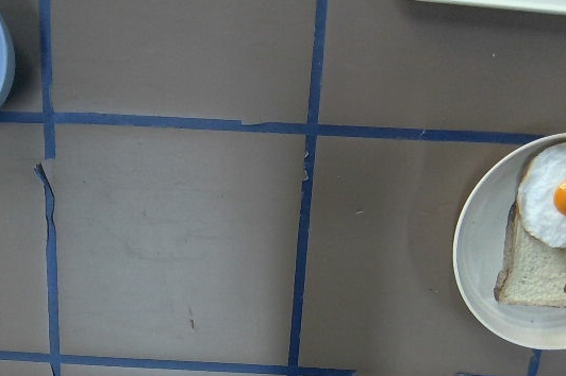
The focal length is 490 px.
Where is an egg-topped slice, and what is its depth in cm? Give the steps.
Position in the image: (546, 195)
Opposite edges: (546, 149), (546, 243)
Span in the image = 243 - 149 = 94 px
True span ≈ 8.4 cm
Distance from the camera = focal length * true span / span in the image = 490 * 8.4 / 94 = 43.8 cm
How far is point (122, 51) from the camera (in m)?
0.443
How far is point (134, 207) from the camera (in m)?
0.472
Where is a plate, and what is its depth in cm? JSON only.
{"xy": [531, 327], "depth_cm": 47.8}
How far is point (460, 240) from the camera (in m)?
0.452
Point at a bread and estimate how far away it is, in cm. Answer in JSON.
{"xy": [536, 270], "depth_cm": 45.5}
